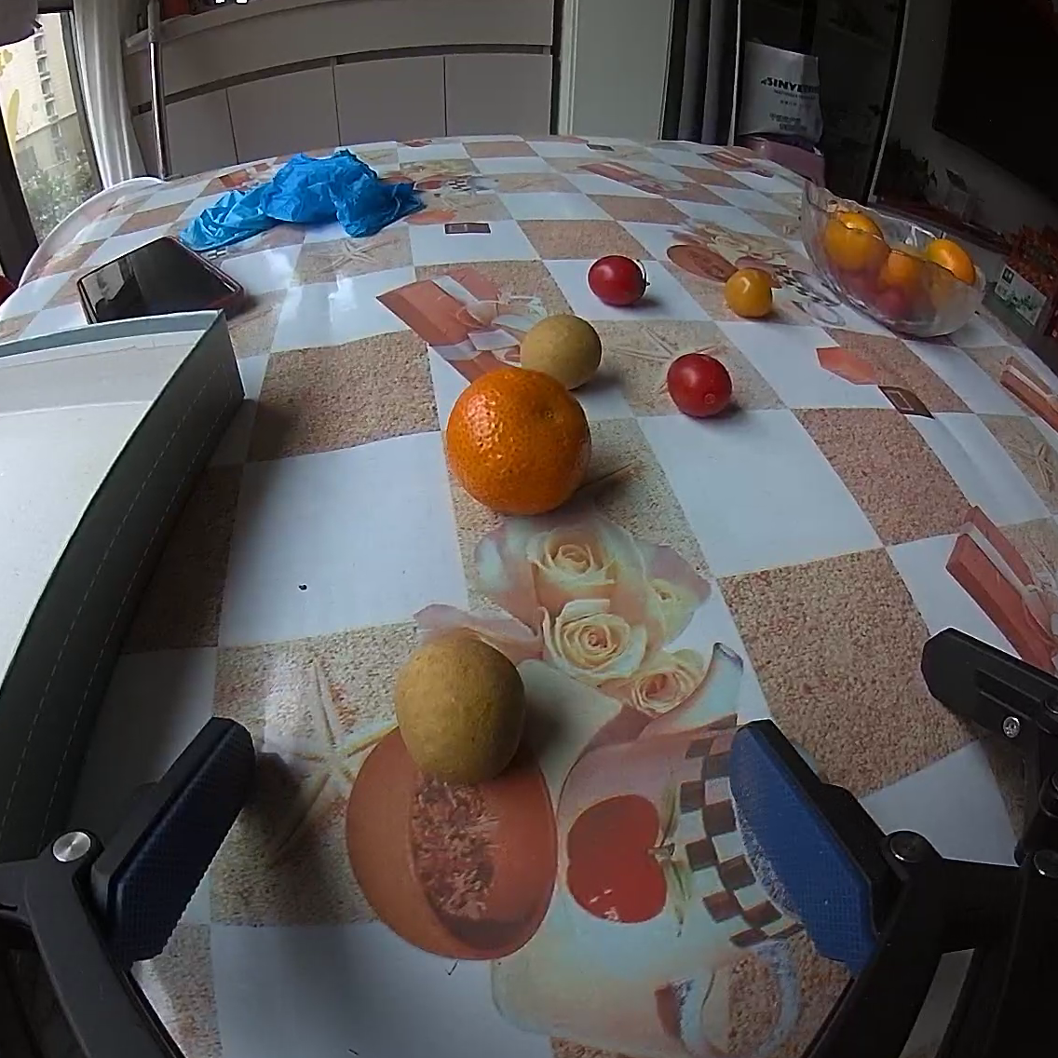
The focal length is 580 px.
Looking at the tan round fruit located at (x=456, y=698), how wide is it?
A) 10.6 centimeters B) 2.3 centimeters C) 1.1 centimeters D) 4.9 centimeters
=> B)
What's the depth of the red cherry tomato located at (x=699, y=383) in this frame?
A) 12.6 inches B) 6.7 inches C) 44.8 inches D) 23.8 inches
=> B)
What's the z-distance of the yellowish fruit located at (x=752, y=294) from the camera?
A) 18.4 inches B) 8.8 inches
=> B)
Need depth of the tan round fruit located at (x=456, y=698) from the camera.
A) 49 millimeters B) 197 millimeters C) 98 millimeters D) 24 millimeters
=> C)
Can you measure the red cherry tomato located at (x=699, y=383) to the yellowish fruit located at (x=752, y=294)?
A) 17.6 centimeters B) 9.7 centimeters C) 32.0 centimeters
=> B)
